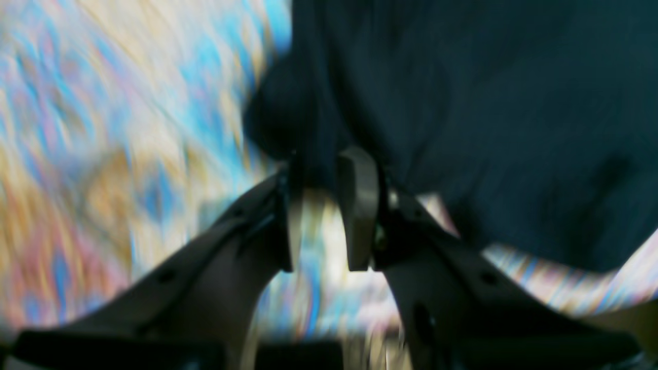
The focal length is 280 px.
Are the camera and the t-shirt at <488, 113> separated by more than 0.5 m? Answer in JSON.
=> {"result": false}
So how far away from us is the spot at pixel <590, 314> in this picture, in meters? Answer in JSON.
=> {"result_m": 0.218}
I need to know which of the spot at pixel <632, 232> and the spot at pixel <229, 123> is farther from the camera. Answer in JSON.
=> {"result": "spot at pixel <632, 232>"}
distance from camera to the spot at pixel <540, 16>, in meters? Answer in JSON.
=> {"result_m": 0.196}
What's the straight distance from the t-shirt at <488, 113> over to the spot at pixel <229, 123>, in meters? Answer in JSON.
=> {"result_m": 0.179}
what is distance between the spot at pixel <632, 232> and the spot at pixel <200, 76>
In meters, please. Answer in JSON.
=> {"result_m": 0.338}
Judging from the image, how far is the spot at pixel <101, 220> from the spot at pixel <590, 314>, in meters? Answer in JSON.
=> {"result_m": 0.362}
